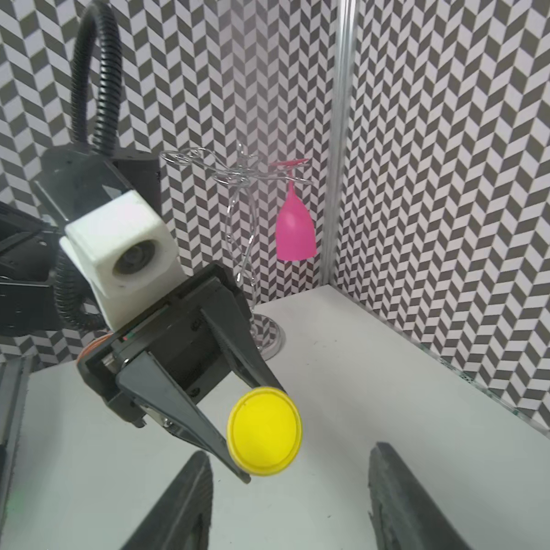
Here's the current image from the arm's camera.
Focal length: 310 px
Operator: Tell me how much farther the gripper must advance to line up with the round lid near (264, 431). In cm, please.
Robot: 3.1
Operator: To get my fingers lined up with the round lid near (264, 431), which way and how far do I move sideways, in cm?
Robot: 0.8 left
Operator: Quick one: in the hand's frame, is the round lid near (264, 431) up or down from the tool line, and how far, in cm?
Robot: 2.5 down
